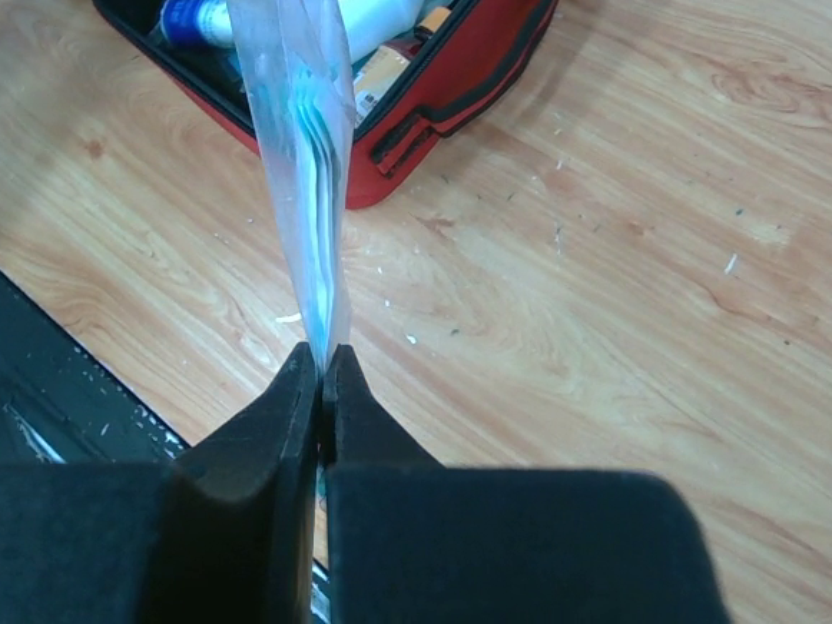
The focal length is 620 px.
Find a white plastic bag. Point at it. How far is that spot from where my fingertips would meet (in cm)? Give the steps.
Where the fingertips would meet: at (326, 357), depth ≈ 14.9 cm
White plastic bag: at (291, 40), depth ≈ 13.2 cm
Forward = object depth - fingertip depth = 13.2 - 14.9 = -1.7 cm
Right of the fingertips ≈ -0.7 cm
Down from the fingertips ≈ -7.0 cm
Straight-line distance = √(forward² + right² + down²) = √((-1.7)² + (-0.7)² + (-7.0)²) = 7.2 cm
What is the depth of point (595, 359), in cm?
33.6
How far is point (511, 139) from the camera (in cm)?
37.1
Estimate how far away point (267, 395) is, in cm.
10.7
